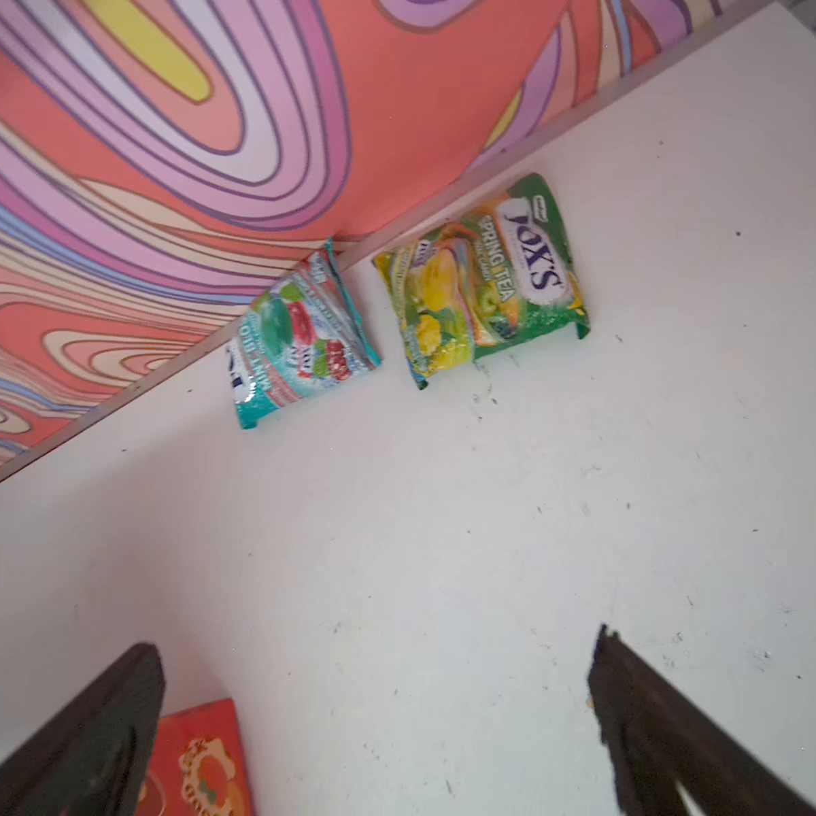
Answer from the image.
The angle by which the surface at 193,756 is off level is 86 degrees.
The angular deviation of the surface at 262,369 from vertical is 59 degrees.
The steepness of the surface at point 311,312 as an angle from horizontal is 21 degrees.
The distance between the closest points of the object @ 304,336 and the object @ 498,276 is 3 centimetres.
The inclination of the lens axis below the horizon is 63 degrees.
